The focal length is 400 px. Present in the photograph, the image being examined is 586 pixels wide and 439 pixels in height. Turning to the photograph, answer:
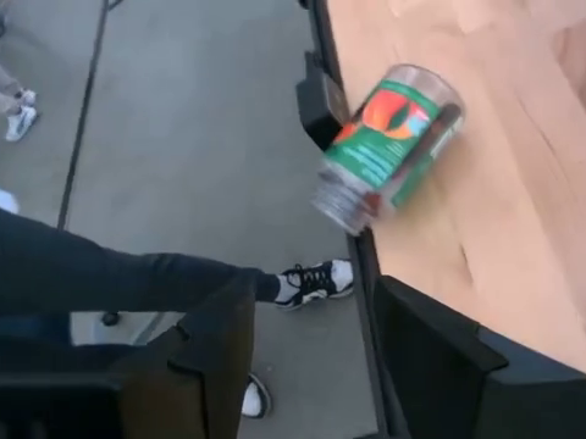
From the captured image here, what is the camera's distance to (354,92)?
1.154 feet

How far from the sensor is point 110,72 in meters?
2.32

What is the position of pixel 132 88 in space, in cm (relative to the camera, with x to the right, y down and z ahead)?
(-87.5, -71.5, 212.6)

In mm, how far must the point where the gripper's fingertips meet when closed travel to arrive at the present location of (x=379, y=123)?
167

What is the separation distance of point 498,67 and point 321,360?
985mm

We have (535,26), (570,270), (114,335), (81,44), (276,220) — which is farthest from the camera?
(81,44)

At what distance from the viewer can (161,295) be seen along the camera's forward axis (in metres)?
0.86

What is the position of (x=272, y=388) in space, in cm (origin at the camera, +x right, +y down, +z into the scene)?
(-6.0, 50.1, 116.4)

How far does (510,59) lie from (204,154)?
1.46 metres

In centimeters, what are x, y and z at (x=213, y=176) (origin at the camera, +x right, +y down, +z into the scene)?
(-31.9, -17.3, 157.1)

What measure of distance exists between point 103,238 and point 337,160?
1768 mm

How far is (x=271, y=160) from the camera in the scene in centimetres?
144.9

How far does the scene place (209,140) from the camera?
165.6 cm

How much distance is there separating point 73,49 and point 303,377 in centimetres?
277.5

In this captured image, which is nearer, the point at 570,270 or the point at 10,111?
the point at 570,270

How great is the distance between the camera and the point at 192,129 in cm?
173.8

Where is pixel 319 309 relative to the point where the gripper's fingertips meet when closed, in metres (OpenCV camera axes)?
(0.071, 0.250, 1.079)

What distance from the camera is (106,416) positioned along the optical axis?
0.114 feet

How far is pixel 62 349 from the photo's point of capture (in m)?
0.79

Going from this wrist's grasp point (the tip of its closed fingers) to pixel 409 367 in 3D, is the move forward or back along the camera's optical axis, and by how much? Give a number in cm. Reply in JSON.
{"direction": "back", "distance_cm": 2.5}

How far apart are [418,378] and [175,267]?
0.87 m

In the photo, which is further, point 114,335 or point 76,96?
point 76,96

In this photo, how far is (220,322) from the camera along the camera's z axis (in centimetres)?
7.5

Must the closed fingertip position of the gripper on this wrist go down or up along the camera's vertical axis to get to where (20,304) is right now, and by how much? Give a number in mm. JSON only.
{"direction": "down", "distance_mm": 115}

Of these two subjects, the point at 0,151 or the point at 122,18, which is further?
the point at 0,151

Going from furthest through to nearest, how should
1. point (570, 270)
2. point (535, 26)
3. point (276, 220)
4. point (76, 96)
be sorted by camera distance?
point (76, 96) > point (276, 220) > point (535, 26) > point (570, 270)

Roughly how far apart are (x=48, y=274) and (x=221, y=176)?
963 millimetres
